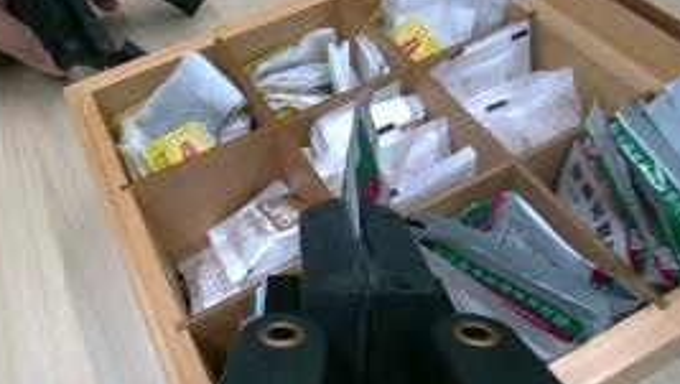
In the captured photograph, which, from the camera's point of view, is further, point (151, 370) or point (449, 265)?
point (151, 370)

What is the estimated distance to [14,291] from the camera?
0.273 meters

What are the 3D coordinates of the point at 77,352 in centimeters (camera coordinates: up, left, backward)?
(-7.7, 12.5, -25.3)

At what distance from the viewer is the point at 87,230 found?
0.973 feet

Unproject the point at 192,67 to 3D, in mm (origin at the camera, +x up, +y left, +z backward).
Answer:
(59, 70, -258)

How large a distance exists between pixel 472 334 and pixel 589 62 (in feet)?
0.726

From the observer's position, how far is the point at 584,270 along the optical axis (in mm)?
191

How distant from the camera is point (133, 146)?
25.4cm

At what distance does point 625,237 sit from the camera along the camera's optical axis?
0.197 m

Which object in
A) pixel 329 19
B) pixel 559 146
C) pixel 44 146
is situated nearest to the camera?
pixel 559 146

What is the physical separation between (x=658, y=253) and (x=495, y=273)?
0.054 meters

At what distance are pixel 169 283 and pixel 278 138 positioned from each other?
0.082 meters

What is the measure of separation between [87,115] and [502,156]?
0.595 feet

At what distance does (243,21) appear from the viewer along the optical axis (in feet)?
0.945

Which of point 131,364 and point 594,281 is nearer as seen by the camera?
point 594,281

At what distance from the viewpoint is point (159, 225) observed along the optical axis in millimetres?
242

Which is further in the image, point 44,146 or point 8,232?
point 44,146

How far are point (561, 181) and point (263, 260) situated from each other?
0.127 metres

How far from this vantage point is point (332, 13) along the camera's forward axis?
0.984ft

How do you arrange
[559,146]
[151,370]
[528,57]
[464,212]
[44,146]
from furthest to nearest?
[44,146], [528,57], [151,370], [559,146], [464,212]

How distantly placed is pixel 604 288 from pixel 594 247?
1.4 centimetres

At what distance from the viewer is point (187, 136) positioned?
9.95 inches

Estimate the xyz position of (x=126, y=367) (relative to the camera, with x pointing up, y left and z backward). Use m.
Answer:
(-0.082, 0.100, -0.248)
